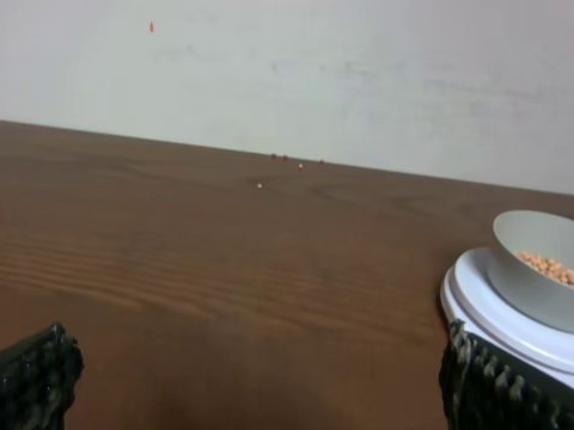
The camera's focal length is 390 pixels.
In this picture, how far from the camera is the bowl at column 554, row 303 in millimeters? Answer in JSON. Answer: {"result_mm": 287}
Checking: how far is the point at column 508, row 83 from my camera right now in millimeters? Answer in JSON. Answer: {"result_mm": 560}
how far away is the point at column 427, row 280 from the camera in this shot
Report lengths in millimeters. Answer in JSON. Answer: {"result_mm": 395}
